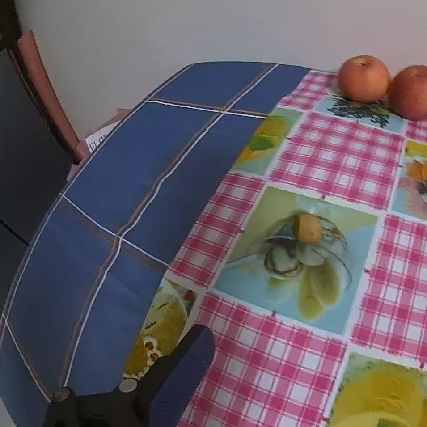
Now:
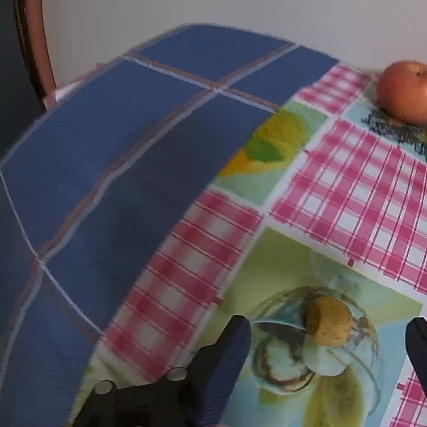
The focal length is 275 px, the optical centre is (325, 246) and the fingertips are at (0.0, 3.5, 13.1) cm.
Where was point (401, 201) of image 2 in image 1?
[357, 155]
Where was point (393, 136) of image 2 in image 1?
[352, 114]
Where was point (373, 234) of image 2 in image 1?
[337, 178]
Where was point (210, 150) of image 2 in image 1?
[226, 150]
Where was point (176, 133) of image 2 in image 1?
[201, 145]
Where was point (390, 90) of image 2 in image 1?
[344, 82]
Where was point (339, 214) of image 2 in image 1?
[313, 171]
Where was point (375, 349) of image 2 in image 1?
[345, 246]
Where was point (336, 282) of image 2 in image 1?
[314, 209]
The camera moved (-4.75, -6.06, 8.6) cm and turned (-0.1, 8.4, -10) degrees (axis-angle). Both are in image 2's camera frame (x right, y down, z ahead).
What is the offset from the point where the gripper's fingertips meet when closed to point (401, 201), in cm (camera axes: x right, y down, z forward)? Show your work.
Same point in image 1: (357, 155)
Lens distortion: small
Without the rotation = (357, 155) rotated by (0.1, -8.4, 10) degrees = (332, 159)
Shift in x = 332 - 401 = -69 px
Pixels from centre = 332 - 325 = 7 px
Depth = (focal length * move right - pixels from centre * move ahead) / shift = (275 * (-4.75) - 7 * 8.6) / (-69) = (-1306.25 - 60.2) / (-69) = -1366.45 / (-69) = 19.8 cm
Right of the camera ~ 5.7 cm
Down from the camera ~ -3.3 cm
From the fingertips = (right, down, depth) - fingertips = (5.7, -3.3, 19.8) - (0.0, 3.5, 13.1) = (5.7, -6.8, 6.7) cm
Between the fingers? no
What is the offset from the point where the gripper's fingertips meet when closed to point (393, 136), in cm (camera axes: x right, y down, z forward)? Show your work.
Same point in image 1: (352, 114)
Lens distortion: large, but it has little effect on this depth
Without the rotation = (352, 114) rotated by (0.1, -8.4, 10) degrees = (334, 118)
Shift in x = 334 - 393 = -59 px
Pixels from centre = 334 - 325 = 9 px
Depth = (focal length * move right - pixels from centre * move ahead) / shift = (275 * (-4.75) - 9 * 8.6) / (-59) = (-1306.25 - 77.4) / (-59) = -1383.65 / (-59) = 23.5 cm
Right of the camera ~ 6.3 cm
Down from the camera ~ -10.3 cm
From the fingertips = (right, down, depth) - fingertips = (6.3, -10.3, 23.5) - (0.0, 3.5, 13.1) = (6.3, -13.8, 10.4) cm
Between the fingers? no
